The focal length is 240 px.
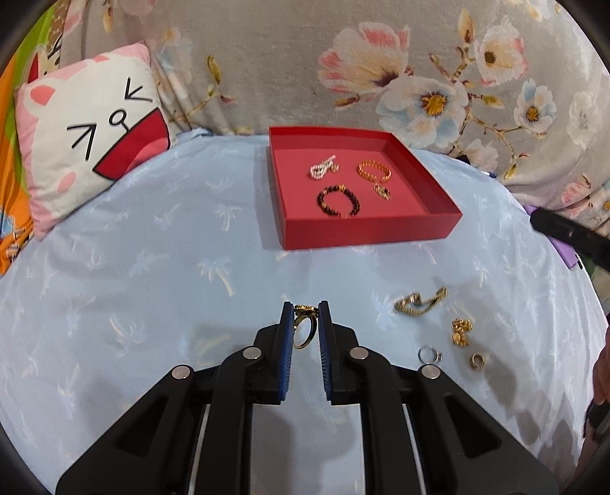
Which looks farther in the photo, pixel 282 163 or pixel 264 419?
pixel 282 163

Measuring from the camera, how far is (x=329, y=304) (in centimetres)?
21.4

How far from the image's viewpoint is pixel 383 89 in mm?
391

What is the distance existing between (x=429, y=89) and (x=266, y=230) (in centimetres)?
45.3

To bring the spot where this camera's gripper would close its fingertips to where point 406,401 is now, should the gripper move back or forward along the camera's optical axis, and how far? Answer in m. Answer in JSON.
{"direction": "back", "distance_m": 0.071}

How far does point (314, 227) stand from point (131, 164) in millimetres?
372

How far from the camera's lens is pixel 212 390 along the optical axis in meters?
0.061

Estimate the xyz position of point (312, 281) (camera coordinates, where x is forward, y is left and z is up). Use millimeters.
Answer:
(231, -7, -34)

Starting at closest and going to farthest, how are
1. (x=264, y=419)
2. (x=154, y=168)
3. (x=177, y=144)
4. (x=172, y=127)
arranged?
(x=264, y=419), (x=154, y=168), (x=177, y=144), (x=172, y=127)

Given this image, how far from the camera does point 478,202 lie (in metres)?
0.383

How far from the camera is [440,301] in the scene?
0.738 feet

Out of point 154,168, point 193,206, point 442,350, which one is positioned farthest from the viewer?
point 154,168

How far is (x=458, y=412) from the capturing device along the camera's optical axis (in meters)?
0.043

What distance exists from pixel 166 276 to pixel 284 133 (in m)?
0.306

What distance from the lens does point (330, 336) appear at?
0.287 ft

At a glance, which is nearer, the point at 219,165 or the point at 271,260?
the point at 271,260

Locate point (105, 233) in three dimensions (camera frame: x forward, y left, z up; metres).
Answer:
(0.240, 0.281, 0.020)

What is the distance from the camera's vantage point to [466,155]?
1.594 feet

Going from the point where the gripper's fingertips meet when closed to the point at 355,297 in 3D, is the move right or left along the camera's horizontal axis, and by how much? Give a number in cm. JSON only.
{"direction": "right", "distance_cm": 5.0}

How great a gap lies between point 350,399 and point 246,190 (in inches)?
12.37

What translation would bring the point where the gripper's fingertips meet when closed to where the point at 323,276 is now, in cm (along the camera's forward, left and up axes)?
(10.6, -1.9, 0.5)

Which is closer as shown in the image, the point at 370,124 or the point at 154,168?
the point at 154,168

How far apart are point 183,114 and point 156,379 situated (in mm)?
554

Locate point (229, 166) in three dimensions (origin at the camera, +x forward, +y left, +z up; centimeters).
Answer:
(36.9, 12.9, 13.8)

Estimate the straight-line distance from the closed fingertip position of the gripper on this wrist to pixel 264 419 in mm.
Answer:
94

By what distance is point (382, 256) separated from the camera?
266 mm

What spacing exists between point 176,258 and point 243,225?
9.0 cm
